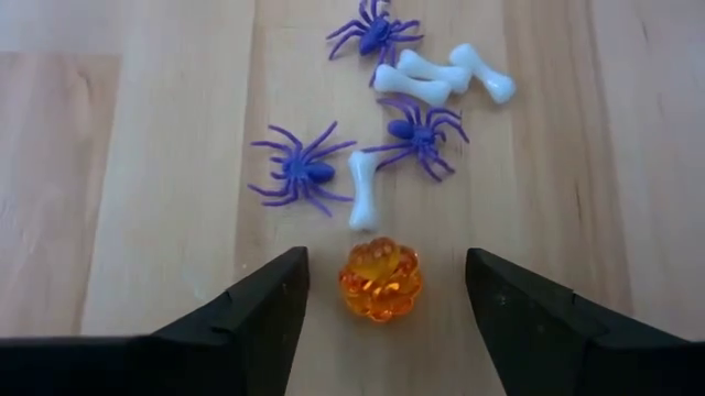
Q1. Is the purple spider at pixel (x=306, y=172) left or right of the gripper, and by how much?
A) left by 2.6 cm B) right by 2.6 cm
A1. A) left by 2.6 cm

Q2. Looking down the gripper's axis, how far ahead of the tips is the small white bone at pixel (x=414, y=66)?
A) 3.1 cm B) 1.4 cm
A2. A) 3.1 cm

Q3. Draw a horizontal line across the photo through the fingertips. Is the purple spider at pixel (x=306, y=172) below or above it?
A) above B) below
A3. A) above

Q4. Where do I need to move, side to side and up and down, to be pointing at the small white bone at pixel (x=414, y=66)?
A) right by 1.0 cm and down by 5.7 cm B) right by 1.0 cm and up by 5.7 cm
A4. B) right by 1.0 cm and up by 5.7 cm

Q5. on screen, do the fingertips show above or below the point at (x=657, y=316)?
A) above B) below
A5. A) above

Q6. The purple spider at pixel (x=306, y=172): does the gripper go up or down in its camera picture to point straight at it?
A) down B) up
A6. B) up

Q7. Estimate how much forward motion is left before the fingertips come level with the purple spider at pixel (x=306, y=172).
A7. 1.3 cm

